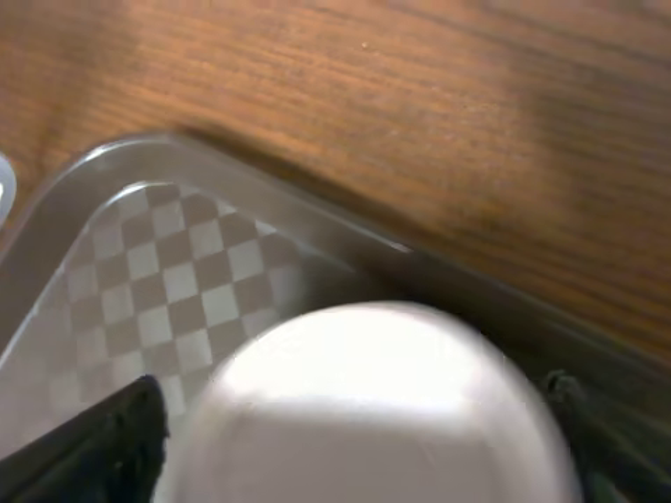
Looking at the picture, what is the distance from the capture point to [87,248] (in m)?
0.174

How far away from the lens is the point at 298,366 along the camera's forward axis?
0.231ft

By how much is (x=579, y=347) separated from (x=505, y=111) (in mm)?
84

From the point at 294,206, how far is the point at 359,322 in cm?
9.4

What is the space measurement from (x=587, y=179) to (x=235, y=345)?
13.2 cm

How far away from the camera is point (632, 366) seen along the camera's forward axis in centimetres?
13.3

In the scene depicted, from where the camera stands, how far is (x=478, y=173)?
0.157 meters

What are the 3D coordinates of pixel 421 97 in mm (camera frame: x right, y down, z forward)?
(32, -57, 168)

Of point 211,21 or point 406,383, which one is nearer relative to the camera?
point 406,383

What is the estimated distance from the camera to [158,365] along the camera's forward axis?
0.520 feet

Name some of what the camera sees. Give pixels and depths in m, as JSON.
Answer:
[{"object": "brown serving tray", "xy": [167, 266], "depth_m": 0.167}, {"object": "small light-blue bowl", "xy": [375, 407], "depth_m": 0.067}]

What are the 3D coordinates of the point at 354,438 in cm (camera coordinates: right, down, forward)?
(0.3, 2.7, 6.7)

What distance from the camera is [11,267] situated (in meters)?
0.170

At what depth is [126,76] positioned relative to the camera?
0.634 feet

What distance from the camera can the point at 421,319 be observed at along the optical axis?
6.9 cm

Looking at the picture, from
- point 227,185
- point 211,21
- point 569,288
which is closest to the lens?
point 569,288

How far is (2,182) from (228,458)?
16.5 centimetres

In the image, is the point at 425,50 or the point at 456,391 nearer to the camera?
the point at 456,391
